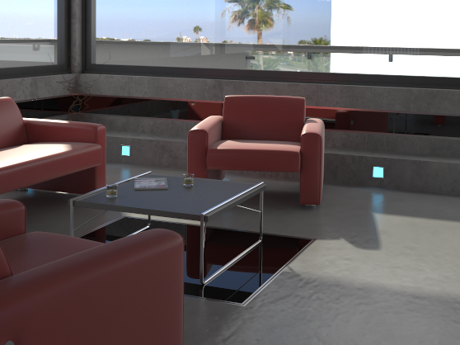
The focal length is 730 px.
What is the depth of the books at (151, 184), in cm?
521.8
